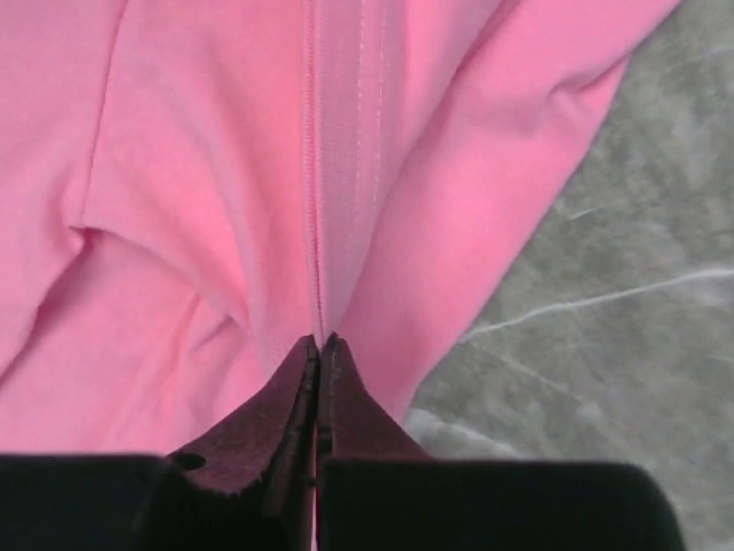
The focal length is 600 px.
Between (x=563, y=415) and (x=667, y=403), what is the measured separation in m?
0.041

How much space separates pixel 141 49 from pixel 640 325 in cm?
19.0

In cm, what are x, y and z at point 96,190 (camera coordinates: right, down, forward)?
(-7.9, -2.5, 17.2)

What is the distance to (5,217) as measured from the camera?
172 mm

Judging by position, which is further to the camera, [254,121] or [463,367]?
[463,367]

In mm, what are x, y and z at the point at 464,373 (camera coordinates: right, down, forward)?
(34, 34, 213)

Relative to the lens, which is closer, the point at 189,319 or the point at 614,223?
the point at 189,319

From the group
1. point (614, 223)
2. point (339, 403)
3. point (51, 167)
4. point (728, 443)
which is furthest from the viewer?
point (728, 443)

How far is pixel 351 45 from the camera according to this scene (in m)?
0.136

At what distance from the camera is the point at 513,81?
0.598ft

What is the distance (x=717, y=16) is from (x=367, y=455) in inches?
8.03

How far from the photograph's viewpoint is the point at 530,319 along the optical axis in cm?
21.4

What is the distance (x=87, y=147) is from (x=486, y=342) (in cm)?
14.3

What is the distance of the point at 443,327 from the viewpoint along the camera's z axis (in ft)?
0.644

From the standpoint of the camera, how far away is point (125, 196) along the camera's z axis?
6.81 inches

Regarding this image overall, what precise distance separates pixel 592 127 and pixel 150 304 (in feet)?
0.499

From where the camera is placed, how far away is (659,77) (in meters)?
0.204

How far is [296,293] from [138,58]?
0.264 ft

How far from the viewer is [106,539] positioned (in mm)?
31

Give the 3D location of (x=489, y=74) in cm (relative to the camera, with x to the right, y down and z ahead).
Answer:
(3.6, -6.0, 18.1)

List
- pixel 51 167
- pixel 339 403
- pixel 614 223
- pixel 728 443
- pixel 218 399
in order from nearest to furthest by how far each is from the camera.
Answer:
pixel 339 403
pixel 51 167
pixel 218 399
pixel 614 223
pixel 728 443

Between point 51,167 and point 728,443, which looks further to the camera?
point 728,443

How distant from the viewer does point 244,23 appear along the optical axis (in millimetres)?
173
